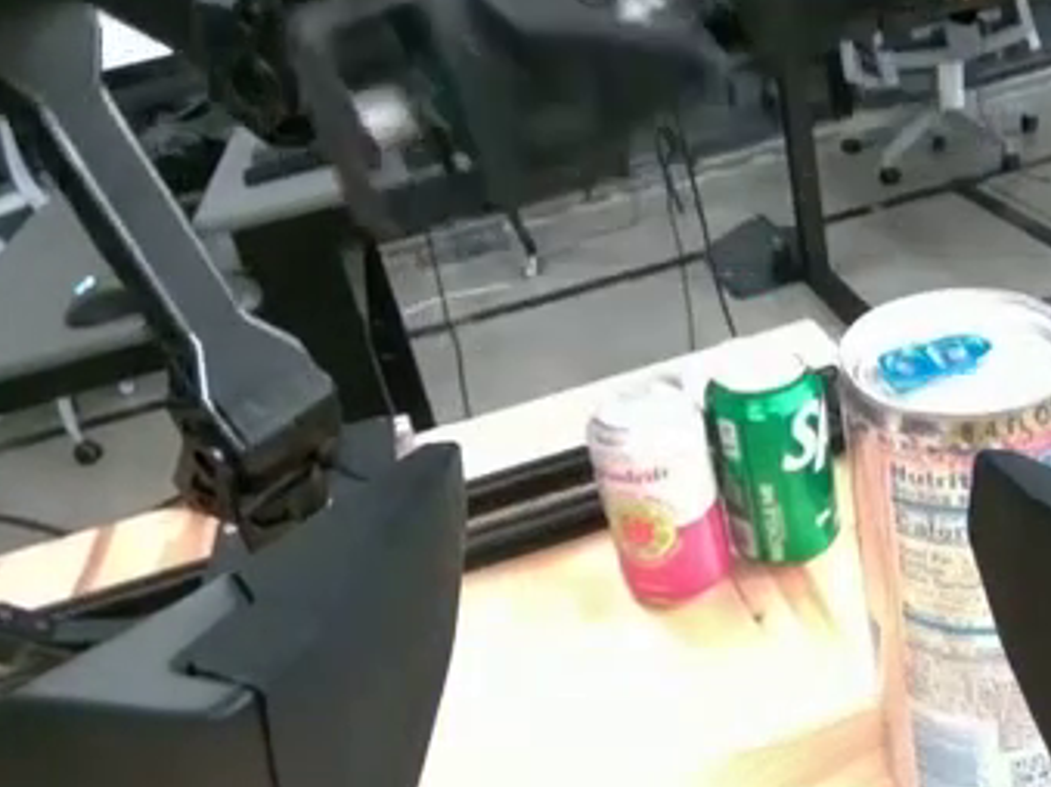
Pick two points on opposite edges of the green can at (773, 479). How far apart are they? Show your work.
Physical size ≈ 12.2 cm
Edge pixels: (762, 352), (781, 562)
Apparent size = √((781 − 762)² + (562 − 352)²) = 211 px
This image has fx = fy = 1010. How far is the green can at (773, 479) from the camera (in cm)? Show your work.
Depth = focal length × physical size ÷ apparent size = 1010 × 12.2 ÷ 211 = 58.4 cm
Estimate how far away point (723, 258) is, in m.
3.035
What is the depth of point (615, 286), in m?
3.120
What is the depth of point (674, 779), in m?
0.470
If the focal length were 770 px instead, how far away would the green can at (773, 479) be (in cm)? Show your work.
Depth = focal length × physical size ÷ apparent size = 770 × 12.2 ÷ 211 = 44.5 cm
